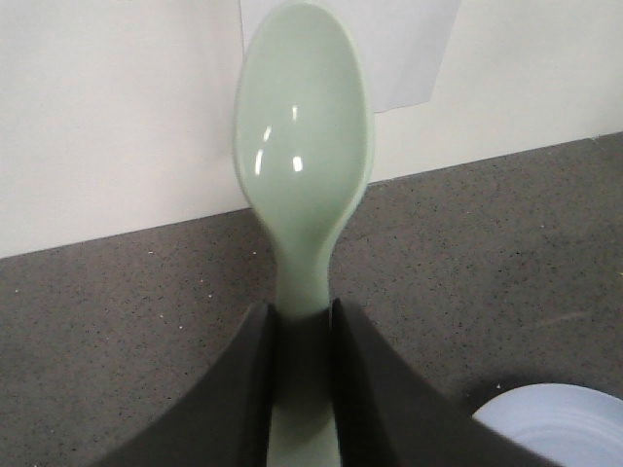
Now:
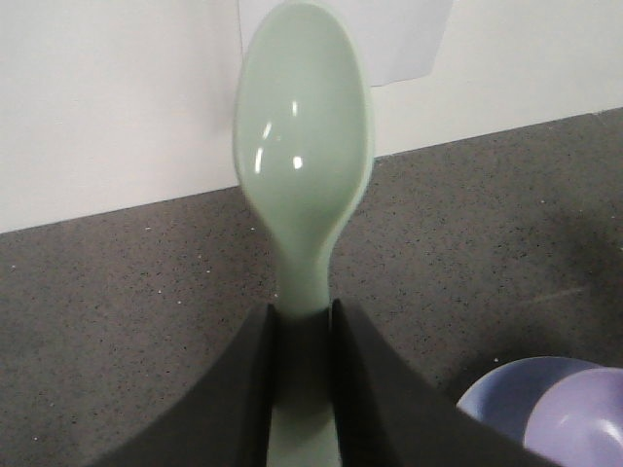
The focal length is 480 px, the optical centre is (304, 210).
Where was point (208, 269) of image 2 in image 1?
[210, 294]
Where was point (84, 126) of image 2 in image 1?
[89, 153]
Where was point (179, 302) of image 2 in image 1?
[181, 327]
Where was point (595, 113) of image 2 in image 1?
[592, 138]
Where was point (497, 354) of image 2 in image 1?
[499, 381]
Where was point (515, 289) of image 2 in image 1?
[516, 314]
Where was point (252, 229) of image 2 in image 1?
[254, 253]
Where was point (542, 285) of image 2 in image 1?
[543, 310]
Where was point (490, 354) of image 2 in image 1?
[492, 381]
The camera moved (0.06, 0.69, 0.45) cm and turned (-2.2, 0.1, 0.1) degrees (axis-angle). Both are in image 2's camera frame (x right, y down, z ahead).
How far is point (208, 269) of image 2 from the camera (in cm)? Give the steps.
Match in image 1: (210, 294)
Lens distortion: small
Without the rotation = (210, 294) rotated by (2.2, -0.1, -0.1) degrees = (210, 275)
Disparity in y = 275 − 269 = 6 px, too small to triangulate
Depth ≈ 49.9 cm
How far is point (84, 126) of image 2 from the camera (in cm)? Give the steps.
Match in image 1: (89, 153)
Lens distortion: small
Without the rotation = (89, 153) rotated by (2.2, -0.1, -0.1) degrees = (87, 135)
Disparity in y = 135 − 126 = 9 px, too small to triangulate
Depth ≈ 44.5 cm
